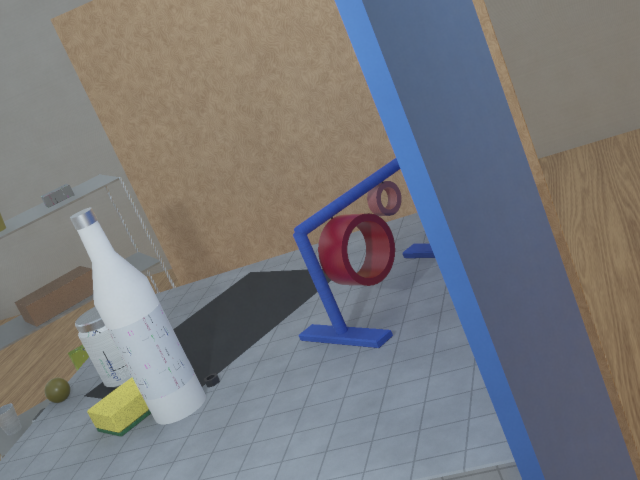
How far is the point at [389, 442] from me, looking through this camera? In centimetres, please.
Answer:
The camera is 97 cm from the point at [389, 442].
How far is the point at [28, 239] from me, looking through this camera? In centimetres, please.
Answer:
The camera is 547 cm from the point at [28, 239].
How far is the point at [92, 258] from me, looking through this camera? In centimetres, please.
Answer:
The camera is 117 cm from the point at [92, 258].
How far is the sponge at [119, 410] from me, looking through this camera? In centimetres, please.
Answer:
The camera is 124 cm from the sponge at [119, 410].
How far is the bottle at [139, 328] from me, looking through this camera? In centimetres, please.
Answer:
The camera is 118 cm from the bottle at [139, 328].
